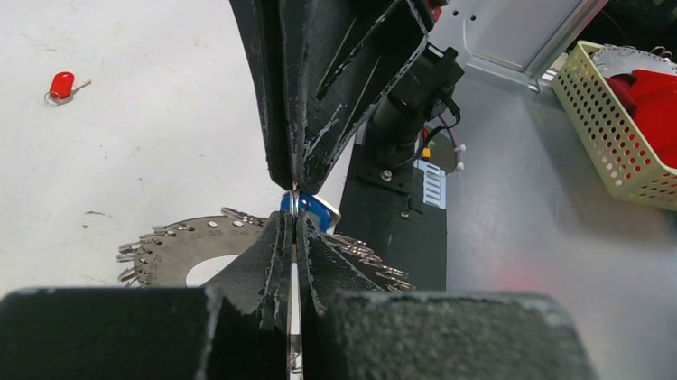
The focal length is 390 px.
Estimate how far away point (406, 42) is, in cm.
15.4
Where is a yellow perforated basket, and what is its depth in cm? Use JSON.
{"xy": [638, 179], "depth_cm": 52.0}
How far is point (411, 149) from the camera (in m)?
0.512
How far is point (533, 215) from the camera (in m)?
0.507
